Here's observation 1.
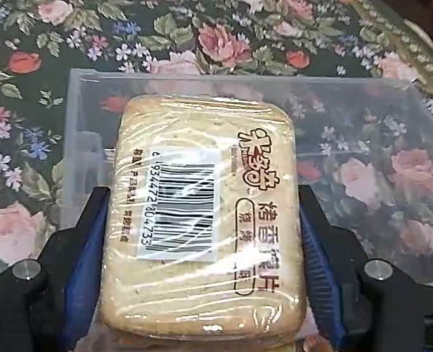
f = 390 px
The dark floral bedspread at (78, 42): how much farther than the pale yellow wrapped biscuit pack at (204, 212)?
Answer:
~20.4 centimetres
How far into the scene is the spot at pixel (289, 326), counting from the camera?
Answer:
~9.2 centimetres
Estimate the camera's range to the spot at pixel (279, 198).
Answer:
~10.5 centimetres
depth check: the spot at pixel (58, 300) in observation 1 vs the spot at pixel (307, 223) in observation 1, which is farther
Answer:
The spot at pixel (307, 223) in observation 1
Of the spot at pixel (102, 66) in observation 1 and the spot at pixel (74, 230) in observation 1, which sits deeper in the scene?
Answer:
The spot at pixel (102, 66) in observation 1
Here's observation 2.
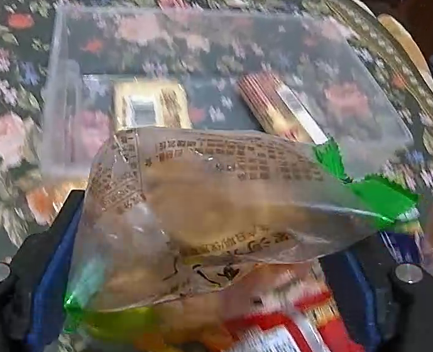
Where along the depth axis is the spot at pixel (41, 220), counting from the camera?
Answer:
~25.0 centimetres
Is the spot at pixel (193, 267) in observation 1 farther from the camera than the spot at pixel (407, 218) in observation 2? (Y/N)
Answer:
N
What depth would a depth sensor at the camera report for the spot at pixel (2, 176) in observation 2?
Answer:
~25.7 centimetres
